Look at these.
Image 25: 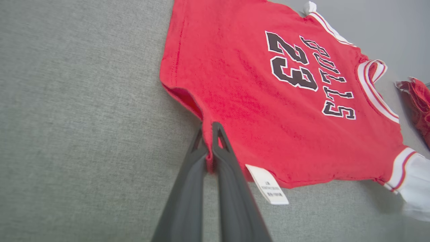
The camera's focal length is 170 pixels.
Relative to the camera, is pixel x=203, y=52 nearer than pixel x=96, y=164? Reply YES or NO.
NO
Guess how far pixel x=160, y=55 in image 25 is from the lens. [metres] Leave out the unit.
0.173
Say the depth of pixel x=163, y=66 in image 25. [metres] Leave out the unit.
0.166
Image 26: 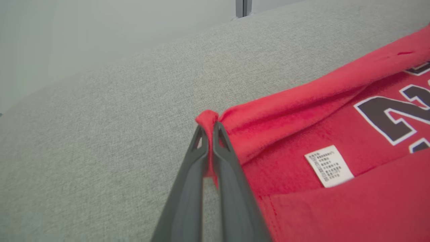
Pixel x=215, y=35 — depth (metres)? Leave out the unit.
0.285
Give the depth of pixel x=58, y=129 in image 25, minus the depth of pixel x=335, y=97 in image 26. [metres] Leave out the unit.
-0.033
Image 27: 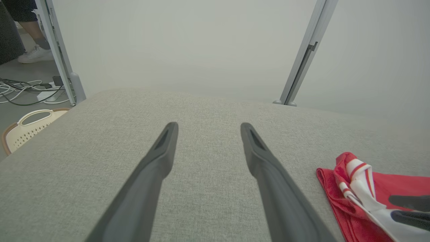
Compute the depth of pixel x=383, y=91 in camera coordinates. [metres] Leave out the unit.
0.689
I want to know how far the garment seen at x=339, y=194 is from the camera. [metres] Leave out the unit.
0.211
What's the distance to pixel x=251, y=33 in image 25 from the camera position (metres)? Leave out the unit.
0.239
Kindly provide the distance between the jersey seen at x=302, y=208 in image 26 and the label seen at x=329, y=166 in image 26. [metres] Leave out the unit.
0.043
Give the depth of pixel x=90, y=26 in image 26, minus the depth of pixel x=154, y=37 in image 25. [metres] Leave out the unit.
0.308
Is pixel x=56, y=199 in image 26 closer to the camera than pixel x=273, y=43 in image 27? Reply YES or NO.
YES
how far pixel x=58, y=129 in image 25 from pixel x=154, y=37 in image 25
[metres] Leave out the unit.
0.126
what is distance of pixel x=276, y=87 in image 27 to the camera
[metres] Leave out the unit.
0.734
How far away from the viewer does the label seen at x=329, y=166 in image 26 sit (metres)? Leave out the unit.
0.126
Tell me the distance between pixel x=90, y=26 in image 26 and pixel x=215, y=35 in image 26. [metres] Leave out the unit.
0.453
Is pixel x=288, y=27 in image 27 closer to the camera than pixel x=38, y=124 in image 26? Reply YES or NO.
NO
